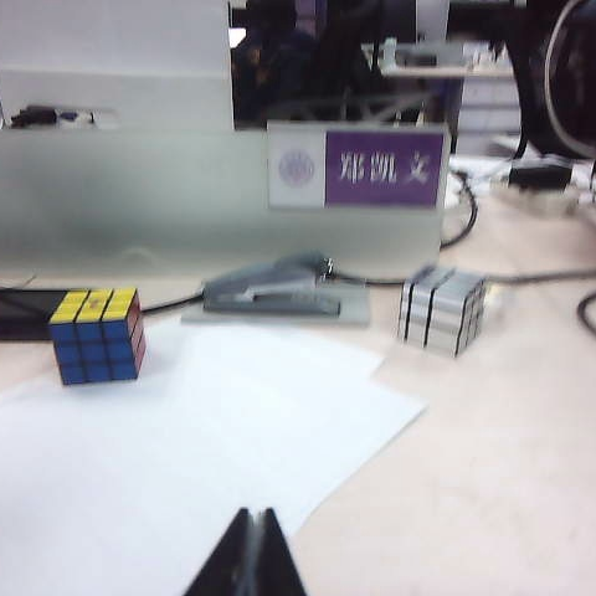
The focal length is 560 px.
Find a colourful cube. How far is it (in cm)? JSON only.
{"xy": [97, 323], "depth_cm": 42.5}
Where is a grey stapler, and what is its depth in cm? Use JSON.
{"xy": [282, 286], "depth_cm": 54.3}
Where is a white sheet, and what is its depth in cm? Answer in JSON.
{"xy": [47, 489], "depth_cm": 34.4}
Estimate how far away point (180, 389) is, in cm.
43.9
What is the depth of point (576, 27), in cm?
74.7
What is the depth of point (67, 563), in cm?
29.6
